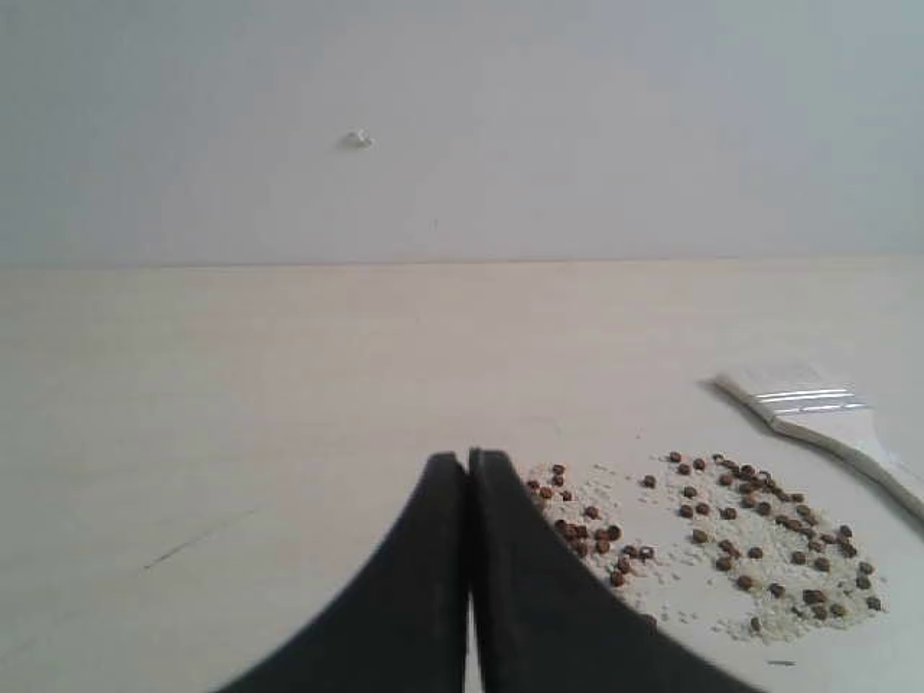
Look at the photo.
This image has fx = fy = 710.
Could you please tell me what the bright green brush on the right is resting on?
The brush is white, resting on the table.
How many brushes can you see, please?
Just one.
Along the line the hand is pointing, how far ahead of the fingertips does the beans at 722,542 lie?
~24.6 cm.
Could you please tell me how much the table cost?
Sorry, I can't tell from the photo.
What direction, left or right, puts the gripper in line with the beans at 722,542?
Right.
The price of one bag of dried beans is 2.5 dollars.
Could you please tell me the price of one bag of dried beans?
One bag of dried beans costs 2.5 dollars.
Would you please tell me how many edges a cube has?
A cube has 12 edges.
